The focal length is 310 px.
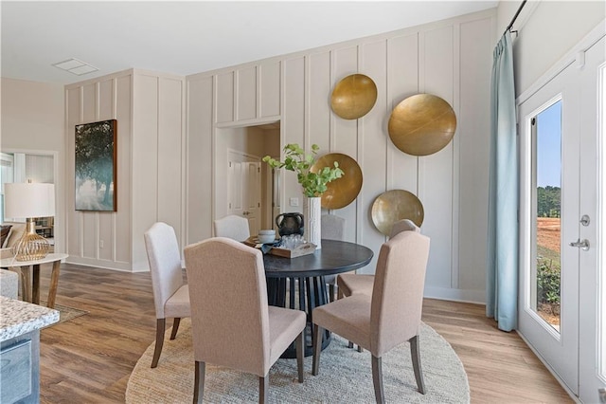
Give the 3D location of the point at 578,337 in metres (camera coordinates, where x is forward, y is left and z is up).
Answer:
(1.73, -1.55, -0.76)

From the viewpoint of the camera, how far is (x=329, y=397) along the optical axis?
1.75m

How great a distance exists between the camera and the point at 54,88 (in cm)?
528

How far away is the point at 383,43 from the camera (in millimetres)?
3627

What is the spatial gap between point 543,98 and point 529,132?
35cm

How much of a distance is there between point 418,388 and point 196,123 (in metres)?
4.54

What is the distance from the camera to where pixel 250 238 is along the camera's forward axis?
8.52 feet

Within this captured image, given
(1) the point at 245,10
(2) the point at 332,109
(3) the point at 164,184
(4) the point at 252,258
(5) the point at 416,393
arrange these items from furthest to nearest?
(3) the point at 164,184 → (2) the point at 332,109 → (1) the point at 245,10 → (5) the point at 416,393 → (4) the point at 252,258

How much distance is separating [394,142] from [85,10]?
3.61 metres

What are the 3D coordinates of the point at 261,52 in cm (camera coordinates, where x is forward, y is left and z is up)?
(415, 56, 202)

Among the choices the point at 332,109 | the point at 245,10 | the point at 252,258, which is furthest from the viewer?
the point at 332,109

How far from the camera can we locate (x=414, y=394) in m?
1.79

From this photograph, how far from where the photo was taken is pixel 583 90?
67.0 inches

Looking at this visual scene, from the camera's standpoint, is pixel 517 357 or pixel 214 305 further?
pixel 517 357

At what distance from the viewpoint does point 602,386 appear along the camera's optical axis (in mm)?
1510

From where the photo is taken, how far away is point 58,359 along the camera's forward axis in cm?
217

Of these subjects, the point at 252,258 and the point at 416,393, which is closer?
the point at 252,258

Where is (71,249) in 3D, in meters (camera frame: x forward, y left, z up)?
(5.25, 3.97, -0.82)

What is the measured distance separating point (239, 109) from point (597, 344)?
173 inches

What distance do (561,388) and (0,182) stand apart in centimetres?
950

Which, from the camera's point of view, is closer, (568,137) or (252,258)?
(252,258)

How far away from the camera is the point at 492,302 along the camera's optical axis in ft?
9.40

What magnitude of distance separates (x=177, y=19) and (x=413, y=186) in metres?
3.21
